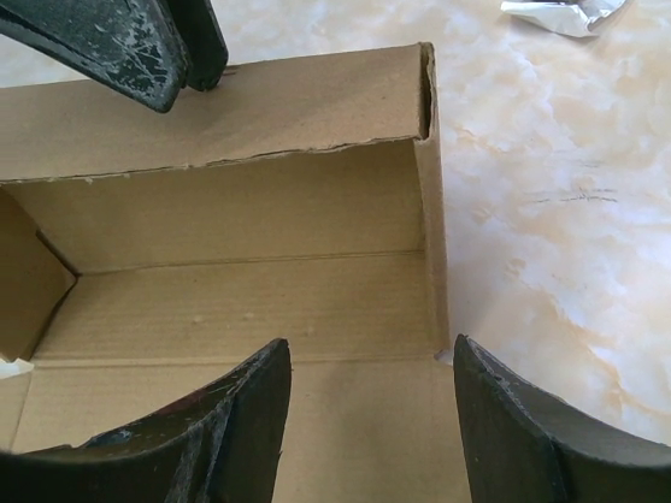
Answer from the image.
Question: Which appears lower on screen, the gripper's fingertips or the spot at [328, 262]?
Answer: In the camera image, the gripper's fingertips appear lower than the spot at [328, 262].

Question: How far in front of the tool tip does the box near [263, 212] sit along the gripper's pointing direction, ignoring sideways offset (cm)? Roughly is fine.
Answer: About 6 cm, forward only.

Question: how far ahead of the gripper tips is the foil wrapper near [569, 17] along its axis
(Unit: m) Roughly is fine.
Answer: Close to 0.18 m.

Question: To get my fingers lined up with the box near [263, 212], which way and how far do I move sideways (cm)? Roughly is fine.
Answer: 4 cm to the left to line up with the box near [263, 212].

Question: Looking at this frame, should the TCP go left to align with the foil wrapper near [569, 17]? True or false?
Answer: False

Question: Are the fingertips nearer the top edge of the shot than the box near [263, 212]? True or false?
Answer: False.

